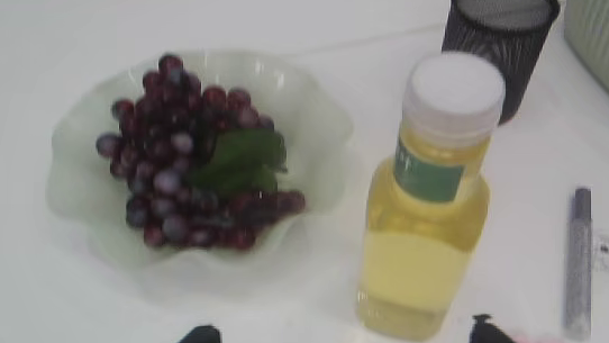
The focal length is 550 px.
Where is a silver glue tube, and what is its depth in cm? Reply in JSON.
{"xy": [578, 289], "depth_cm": 38.6}
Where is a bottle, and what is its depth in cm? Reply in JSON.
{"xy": [428, 197], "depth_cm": 25.3}
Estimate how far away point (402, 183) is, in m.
0.256
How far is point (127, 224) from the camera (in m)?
0.387
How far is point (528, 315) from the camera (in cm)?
38.2
